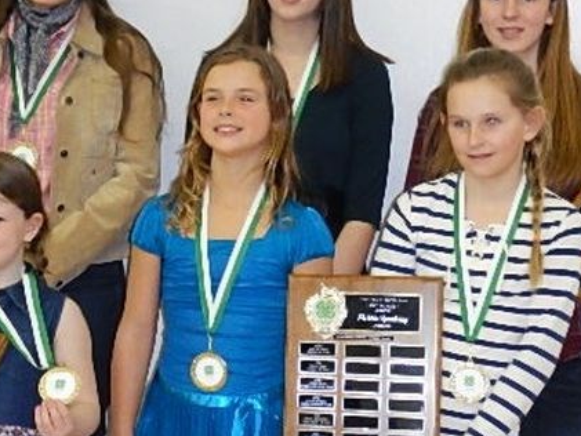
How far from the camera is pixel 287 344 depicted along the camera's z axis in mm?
2366

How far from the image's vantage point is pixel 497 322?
2371 mm

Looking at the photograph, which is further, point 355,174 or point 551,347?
point 355,174

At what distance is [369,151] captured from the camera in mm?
2782

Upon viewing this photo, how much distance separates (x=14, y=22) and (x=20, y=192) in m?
0.63

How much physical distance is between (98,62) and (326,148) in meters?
0.57

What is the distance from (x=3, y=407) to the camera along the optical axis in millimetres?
2403

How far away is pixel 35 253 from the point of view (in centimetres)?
256

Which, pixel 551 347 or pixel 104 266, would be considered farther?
pixel 104 266

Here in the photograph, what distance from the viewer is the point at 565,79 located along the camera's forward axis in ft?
8.85

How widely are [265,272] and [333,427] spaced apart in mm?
335

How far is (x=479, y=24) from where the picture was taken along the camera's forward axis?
2.80m

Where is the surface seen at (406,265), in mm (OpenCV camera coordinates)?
(226, 93, 2466)

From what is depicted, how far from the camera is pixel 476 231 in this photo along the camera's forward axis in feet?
7.93

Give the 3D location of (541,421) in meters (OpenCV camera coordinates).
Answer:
(0.54, 0.44, 2.73)

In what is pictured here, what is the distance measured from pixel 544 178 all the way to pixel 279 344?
2.02 feet

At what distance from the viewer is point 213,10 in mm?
3332

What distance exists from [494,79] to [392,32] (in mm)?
926

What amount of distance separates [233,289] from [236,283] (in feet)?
0.04

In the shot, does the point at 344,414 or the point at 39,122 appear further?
the point at 39,122

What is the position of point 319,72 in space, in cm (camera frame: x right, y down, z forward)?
(6, -32, 282)
